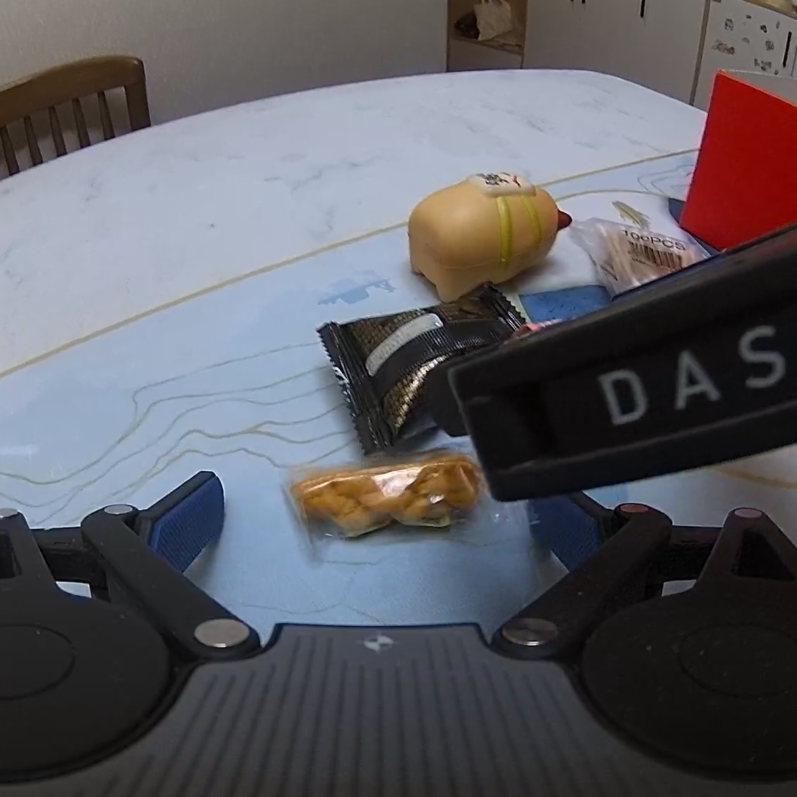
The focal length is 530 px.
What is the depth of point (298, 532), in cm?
15.3
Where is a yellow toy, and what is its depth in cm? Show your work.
Position in the image: (485, 228)
Endpoints: (464, 180), (507, 279)
Size in the image = sqrt((507 - 464)^2 + (279 - 180)^2) = 108 px
Physical size: about 4.7 cm
Distance = focal length * physical size / size in the image = 530 * 4.7 / 108 = 23.1 cm
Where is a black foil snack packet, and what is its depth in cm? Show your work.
Position in the image: (384, 358)
Endpoints: (343, 391), (524, 322)
Size in the image = sqrt((524 - 343)^2 + (391 - 322)^2) = 194 px
Physical size: about 6.8 cm
Distance = focal length * physical size / size in the image = 530 * 6.8 / 194 = 18.6 cm
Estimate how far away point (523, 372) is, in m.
0.080
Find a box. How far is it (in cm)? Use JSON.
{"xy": [786, 152], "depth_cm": 21.0}
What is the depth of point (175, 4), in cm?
86.1
